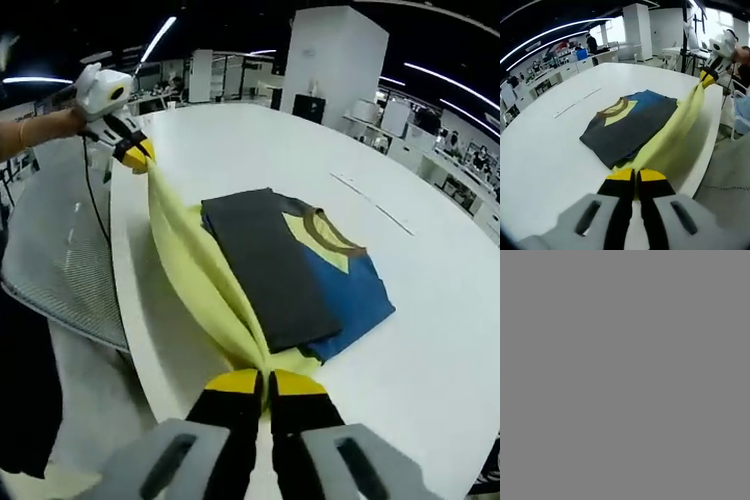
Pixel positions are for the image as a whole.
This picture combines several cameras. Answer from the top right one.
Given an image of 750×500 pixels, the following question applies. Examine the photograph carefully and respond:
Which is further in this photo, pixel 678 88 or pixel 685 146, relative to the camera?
pixel 678 88

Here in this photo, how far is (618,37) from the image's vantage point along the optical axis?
13.694 ft

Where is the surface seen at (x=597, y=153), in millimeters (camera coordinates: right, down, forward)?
(-69, 71, 264)

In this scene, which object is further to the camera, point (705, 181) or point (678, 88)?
point (678, 88)

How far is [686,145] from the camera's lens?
0.245 meters

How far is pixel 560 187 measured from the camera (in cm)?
21.2

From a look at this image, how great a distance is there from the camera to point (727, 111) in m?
0.618

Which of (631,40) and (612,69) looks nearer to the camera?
(612,69)

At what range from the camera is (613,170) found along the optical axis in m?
0.234

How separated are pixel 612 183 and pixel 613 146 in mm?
188

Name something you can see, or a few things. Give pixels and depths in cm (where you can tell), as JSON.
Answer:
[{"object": "thin pale strip", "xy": [575, 102], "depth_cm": 50.2}, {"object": "yellow cloth", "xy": [676, 130]}, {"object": "folded garment", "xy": [631, 124], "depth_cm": 32.3}, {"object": "white mesh chair", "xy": [741, 176]}, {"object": "white round table", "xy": [536, 156]}]

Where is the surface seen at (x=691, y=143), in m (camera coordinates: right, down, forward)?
(0.170, 0.049, 0.243)

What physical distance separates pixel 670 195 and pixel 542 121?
0.605 meters

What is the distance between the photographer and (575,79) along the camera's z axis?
821mm

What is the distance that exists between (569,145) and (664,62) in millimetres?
3526

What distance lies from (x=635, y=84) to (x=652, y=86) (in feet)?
0.314

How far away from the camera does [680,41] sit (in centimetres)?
302.9

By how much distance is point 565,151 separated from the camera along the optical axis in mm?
294
